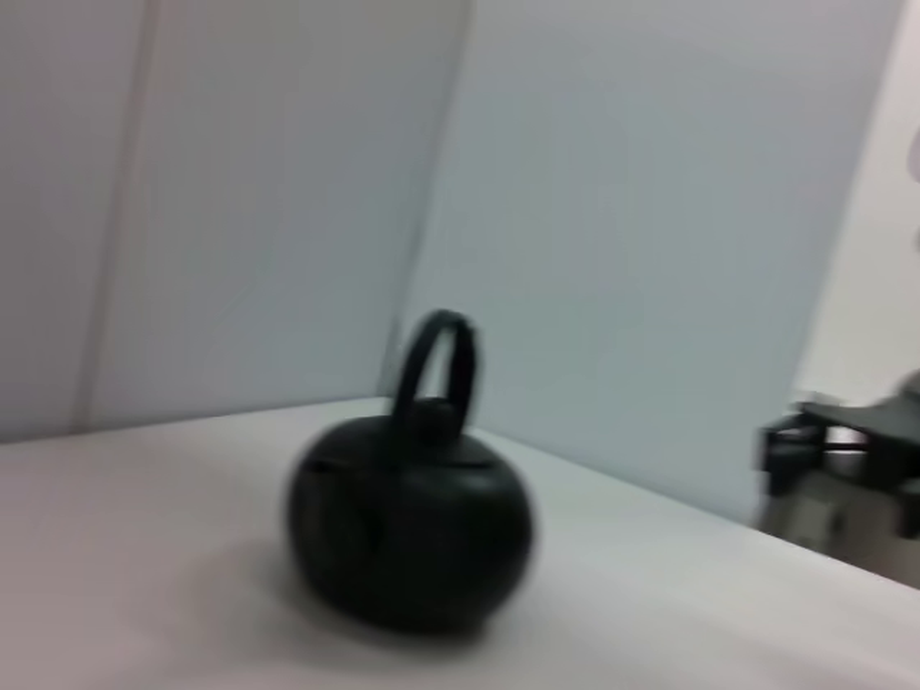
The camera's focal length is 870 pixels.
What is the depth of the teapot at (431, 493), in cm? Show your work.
Real span ≈ 12.1 cm
Edges: (349, 420), (523, 575)
Span in the image = sqrt((523 - 349)^2 + (575 - 420)^2) = 233 px
Distance = focal length * real span / span in the image = 870 * 12.1 / 233 = 45.2 cm
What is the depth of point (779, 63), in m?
0.793
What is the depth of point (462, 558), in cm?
41.8
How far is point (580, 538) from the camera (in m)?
0.660
